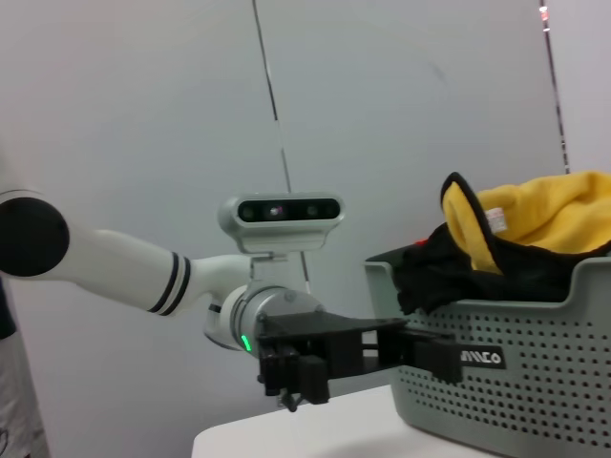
Q: Can you tell how far pixel (575, 360) is from the camera?
A: 471 millimetres
Q: what depth is pixel (571, 218) at
A: 561 millimetres
Q: Along the viewing direction, how far away is the towel near (549, 215)?
A: 570 millimetres
Q: Camera-to-pixel (193, 221) range?
A: 799 millimetres
Q: How far does the storage box near (516, 391) lie from the point of view of this shot?
A: 520 millimetres
